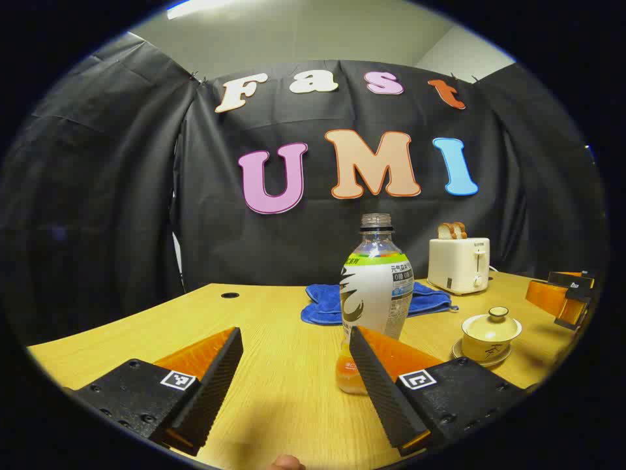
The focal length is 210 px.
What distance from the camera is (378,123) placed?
2.348ft

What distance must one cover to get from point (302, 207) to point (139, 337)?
653 millimetres

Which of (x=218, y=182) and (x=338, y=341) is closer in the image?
(x=338, y=341)

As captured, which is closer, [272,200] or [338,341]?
[338,341]

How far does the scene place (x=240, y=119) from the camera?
756mm

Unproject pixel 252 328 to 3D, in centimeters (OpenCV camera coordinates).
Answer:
(-11.7, 20.9, 35.9)

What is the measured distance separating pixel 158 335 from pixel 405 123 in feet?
3.729

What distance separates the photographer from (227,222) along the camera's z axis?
29.01 inches

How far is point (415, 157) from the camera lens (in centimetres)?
71.6

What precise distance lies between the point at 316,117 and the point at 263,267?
71.0cm

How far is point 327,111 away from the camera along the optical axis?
0.725 m

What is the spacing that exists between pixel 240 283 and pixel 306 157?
1.939 feet

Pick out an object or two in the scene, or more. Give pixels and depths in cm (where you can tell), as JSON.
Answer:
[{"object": "wooden table", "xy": [271, 326], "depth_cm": 37.2}, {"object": "uncapped clear plastic water bottle", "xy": [375, 288]}]

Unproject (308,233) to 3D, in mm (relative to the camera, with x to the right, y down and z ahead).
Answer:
(-15, -7, 728)

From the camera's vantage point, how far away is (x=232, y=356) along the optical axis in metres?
0.096

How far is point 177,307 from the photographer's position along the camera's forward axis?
0.452 m

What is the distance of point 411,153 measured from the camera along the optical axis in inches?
28.17
